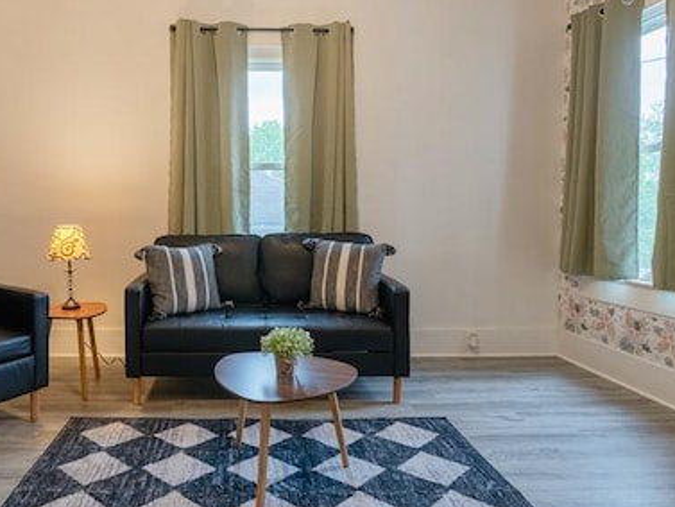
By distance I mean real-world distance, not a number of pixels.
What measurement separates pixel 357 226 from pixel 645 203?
1.71 m

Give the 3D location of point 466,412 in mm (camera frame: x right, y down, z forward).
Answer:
(657, 831, 2943)

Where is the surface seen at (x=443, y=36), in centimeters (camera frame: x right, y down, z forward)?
(74, -157, 371)

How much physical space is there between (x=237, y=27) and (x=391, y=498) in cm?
295

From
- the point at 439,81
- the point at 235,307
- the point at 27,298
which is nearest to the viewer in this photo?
the point at 27,298

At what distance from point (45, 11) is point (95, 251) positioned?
5.72 ft

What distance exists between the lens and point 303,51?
136 inches

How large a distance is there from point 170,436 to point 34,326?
0.88 m

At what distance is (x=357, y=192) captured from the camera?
12.1 ft

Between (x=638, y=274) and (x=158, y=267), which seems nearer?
(x=158, y=267)

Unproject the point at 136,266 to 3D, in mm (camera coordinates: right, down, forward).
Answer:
(-1468, 90, 3582)

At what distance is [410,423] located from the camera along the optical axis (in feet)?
9.05

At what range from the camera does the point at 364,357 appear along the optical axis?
9.50 feet

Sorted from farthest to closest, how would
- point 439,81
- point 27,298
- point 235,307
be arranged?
point 439,81
point 235,307
point 27,298

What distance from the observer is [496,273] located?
13.0 ft

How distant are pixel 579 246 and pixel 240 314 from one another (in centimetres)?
225

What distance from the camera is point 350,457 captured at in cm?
237

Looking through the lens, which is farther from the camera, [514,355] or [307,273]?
[514,355]

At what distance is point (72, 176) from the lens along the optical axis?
11.2 ft

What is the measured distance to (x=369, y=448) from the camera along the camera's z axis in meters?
2.47

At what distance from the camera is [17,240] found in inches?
134

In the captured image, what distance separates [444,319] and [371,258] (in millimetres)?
1131

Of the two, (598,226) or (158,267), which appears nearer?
(158,267)
